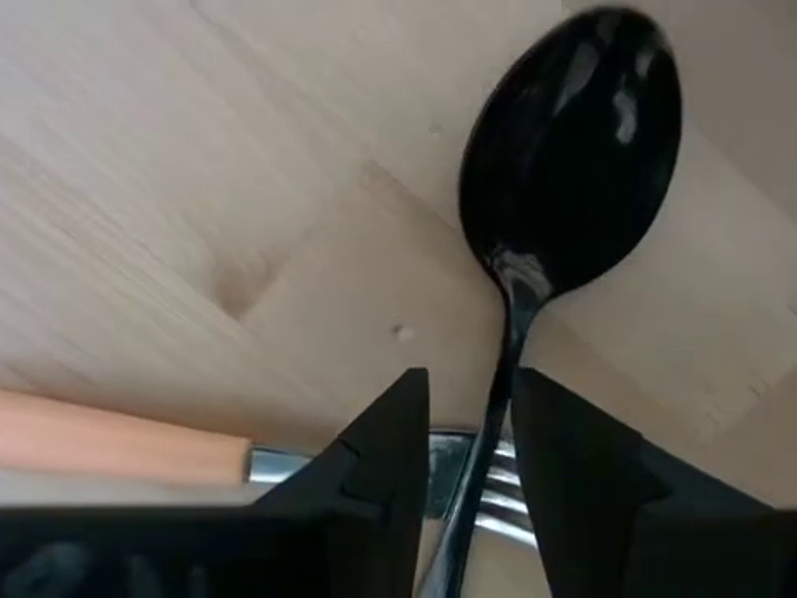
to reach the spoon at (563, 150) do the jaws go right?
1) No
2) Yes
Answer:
2
